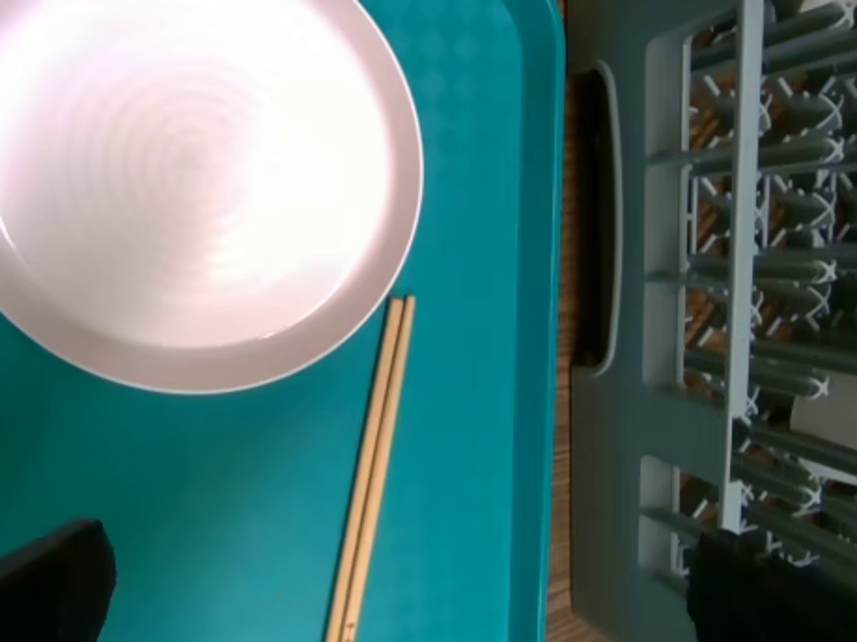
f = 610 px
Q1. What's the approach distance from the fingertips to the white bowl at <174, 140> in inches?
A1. 7.4

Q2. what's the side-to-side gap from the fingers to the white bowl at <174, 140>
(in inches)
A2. 3.7 to the left

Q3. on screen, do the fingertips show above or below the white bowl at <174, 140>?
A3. below

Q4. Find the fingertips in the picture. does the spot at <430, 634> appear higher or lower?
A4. lower

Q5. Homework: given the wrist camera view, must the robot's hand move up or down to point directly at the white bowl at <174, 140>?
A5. up

